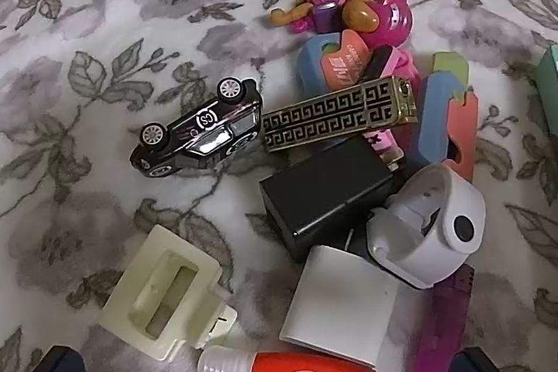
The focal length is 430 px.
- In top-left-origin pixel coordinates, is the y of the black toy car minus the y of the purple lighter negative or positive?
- negative
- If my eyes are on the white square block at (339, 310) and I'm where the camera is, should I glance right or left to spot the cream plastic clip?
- left
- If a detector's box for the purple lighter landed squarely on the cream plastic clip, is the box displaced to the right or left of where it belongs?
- left
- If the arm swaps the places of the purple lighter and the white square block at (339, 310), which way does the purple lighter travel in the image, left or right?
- left
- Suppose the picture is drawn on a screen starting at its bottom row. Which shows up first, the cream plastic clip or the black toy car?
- the cream plastic clip
